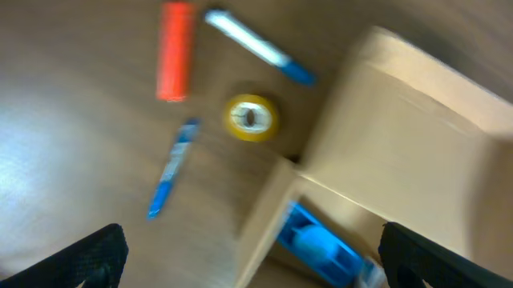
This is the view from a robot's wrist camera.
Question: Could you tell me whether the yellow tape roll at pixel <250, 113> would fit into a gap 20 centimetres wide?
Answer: Yes

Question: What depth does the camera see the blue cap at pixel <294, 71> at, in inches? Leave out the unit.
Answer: 12

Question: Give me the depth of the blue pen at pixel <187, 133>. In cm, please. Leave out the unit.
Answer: 32

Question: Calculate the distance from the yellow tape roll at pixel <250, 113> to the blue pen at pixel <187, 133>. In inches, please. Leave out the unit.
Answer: 3

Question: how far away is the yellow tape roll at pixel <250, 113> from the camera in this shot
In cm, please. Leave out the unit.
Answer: 31

